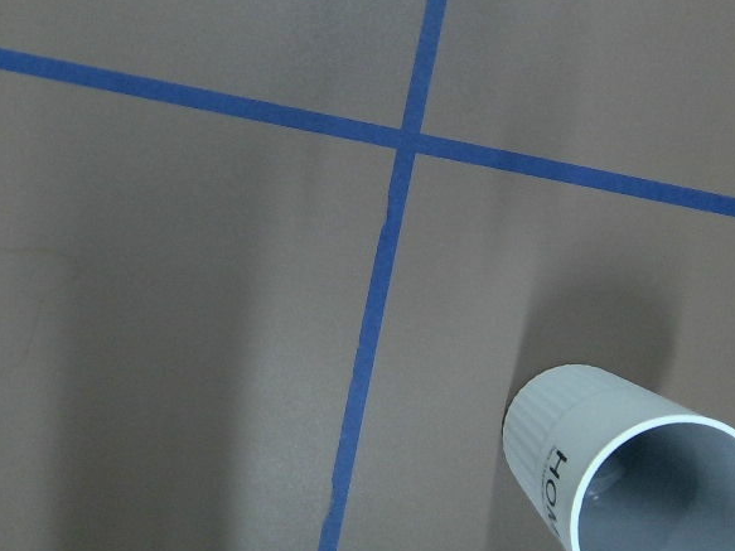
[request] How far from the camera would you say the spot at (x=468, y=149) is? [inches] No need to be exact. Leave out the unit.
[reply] 12
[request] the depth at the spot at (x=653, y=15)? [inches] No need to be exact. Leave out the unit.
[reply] 12
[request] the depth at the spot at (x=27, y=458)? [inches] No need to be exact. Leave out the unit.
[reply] 12
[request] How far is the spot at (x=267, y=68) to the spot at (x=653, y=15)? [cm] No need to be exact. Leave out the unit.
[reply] 20
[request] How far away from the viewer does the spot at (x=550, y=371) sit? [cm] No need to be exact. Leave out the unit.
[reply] 31
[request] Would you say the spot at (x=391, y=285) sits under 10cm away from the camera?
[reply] No.
